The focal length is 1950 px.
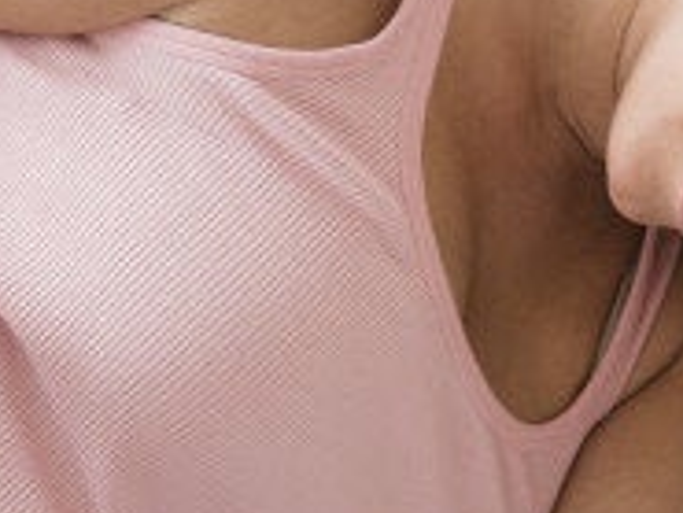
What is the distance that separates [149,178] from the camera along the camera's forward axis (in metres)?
1.06

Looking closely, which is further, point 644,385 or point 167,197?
point 644,385

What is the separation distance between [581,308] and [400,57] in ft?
0.79

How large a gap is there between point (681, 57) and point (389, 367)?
0.24 metres

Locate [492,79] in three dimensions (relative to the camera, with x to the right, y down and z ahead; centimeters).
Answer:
(9, -11, 120)

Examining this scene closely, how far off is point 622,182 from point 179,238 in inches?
9.9

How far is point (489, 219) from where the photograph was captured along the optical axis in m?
1.23

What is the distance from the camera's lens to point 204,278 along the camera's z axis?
1050mm

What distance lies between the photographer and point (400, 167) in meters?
1.11

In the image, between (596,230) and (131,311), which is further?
(596,230)

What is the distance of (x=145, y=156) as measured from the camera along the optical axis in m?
1.07

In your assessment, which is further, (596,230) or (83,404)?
(596,230)

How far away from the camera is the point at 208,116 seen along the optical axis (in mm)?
1069

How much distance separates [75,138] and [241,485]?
214 mm

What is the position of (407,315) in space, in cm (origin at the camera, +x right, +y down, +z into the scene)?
(4, 3, 111)

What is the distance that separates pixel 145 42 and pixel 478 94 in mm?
222

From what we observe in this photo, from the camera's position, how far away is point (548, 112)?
48.8 inches

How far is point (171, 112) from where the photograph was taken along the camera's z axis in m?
1.07

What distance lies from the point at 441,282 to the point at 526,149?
155 mm

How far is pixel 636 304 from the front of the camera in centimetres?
124

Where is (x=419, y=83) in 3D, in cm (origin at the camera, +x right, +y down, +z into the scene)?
(4, -10, 112)
